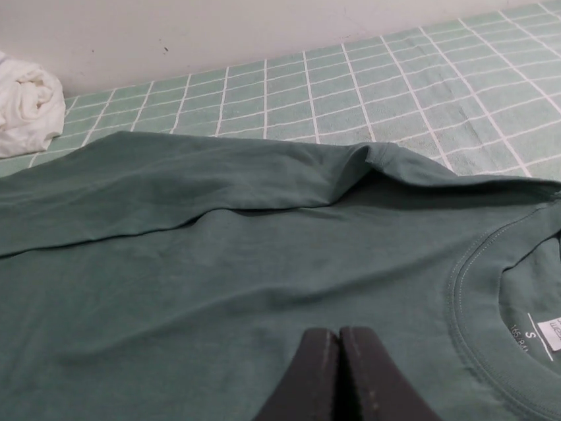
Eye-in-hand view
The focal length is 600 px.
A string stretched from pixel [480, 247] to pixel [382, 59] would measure 36.8 cm.
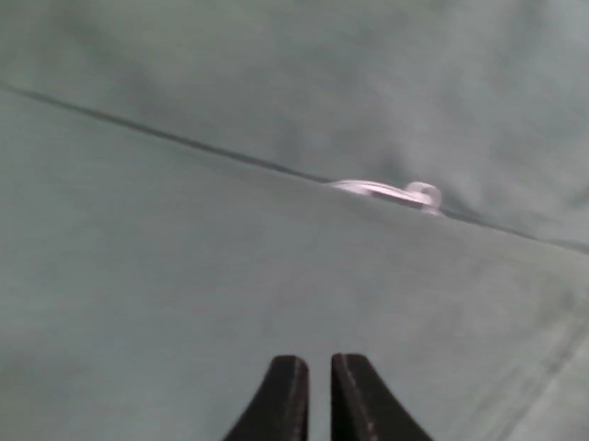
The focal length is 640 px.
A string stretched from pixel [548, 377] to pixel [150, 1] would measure 18.8 cm.
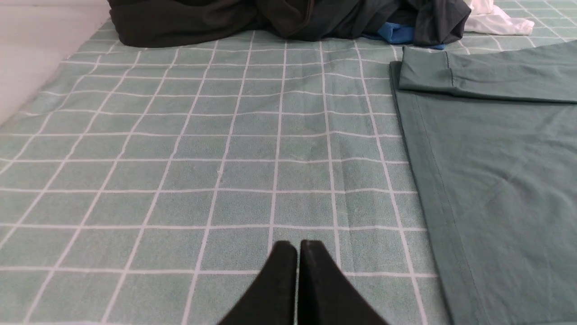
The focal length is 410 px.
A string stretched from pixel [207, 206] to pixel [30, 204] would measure 13.7 cm.
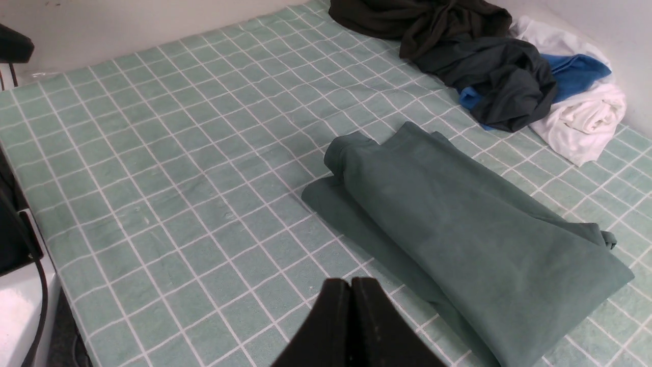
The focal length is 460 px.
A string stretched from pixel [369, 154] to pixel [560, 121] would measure 34.3 cm.
